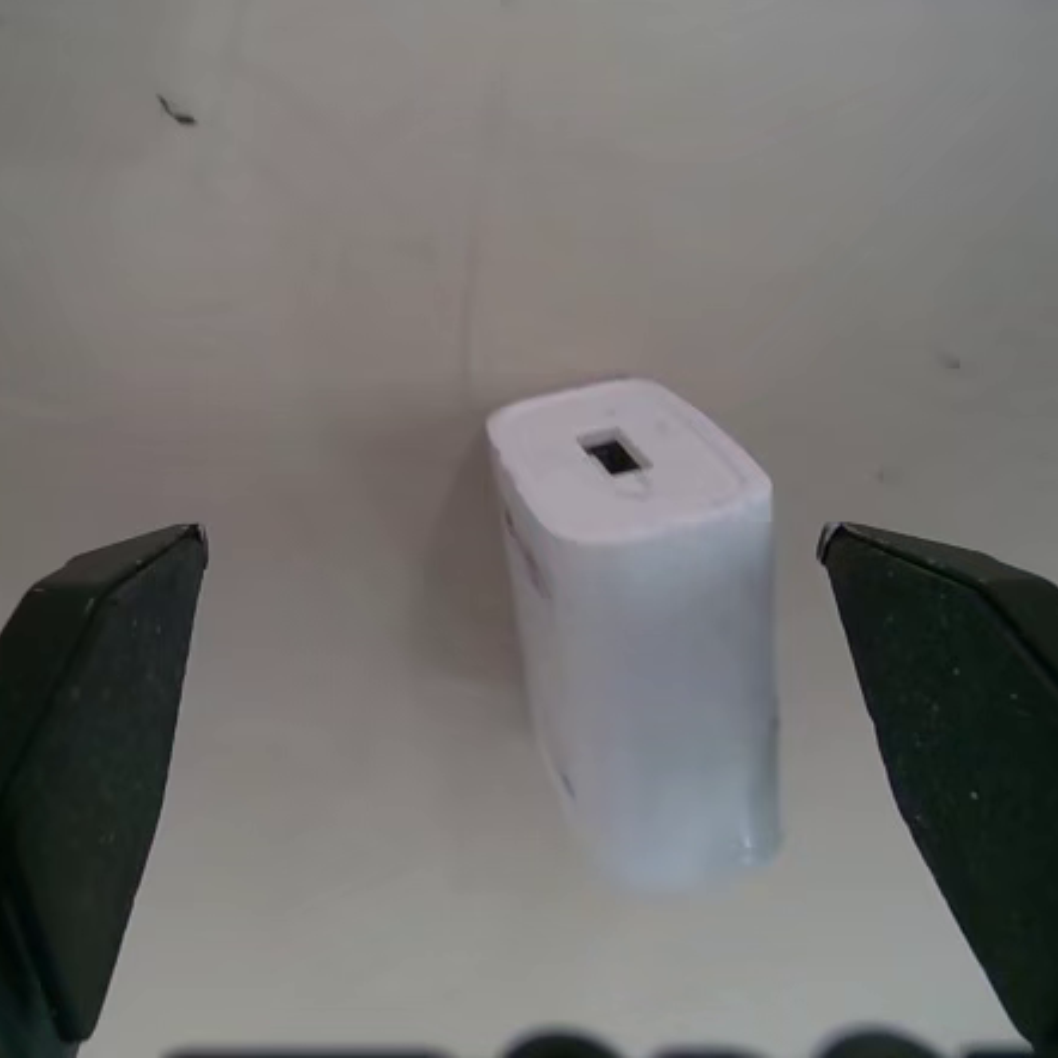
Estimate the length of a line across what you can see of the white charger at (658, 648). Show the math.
True size ≈ 5.7 cm
Edge pixels: (616, 382), (695, 883)
Size in the image = √((695 - 616)² + (883 - 382)²) = 507 px
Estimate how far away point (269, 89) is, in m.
0.09
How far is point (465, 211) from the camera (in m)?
0.10
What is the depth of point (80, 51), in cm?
9.0
